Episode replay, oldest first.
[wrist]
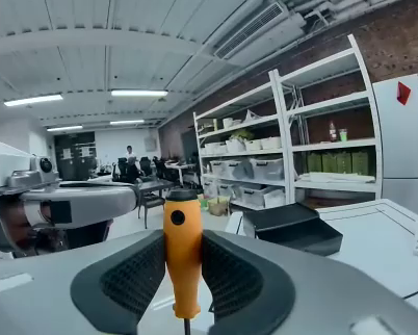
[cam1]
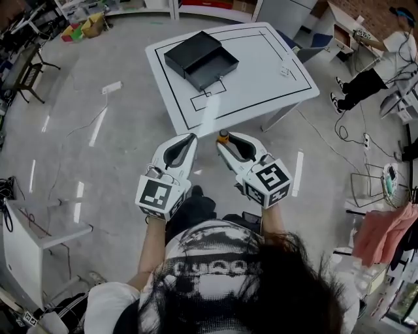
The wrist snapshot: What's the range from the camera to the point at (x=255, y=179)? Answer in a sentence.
Along the camera's viewing axis, the point at (x=255, y=179) is 7.5 feet out.
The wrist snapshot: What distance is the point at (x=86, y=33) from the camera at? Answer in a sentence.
From where the picture was taken, the point at (x=86, y=33) is about 3.9 feet away.
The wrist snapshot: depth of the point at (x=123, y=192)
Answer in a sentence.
The camera sees the point at (x=123, y=192) at a depth of 0.4 feet.
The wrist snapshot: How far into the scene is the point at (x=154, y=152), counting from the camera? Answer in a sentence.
The point at (x=154, y=152) has a depth from the camera of 17.0 feet.
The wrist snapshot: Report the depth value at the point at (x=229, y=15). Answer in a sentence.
The point at (x=229, y=15) appears at a camera distance of 5.2 feet.
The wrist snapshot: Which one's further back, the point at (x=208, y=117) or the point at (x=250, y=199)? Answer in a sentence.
Depth comparison of the point at (x=208, y=117) and the point at (x=250, y=199): the farther is the point at (x=208, y=117).
